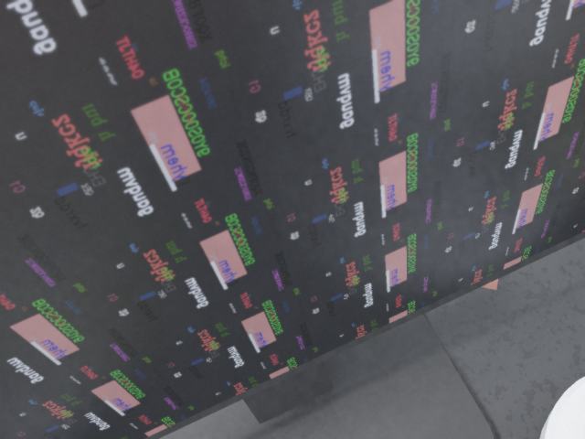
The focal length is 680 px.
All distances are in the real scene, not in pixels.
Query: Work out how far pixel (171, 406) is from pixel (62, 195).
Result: approximately 18.3 centimeters
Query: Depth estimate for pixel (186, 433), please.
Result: approximately 46.5 centimeters
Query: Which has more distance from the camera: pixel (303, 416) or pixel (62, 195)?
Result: pixel (303, 416)
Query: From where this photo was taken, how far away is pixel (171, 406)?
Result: approximately 35.4 centimeters
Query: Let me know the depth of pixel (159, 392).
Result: approximately 33.5 centimeters
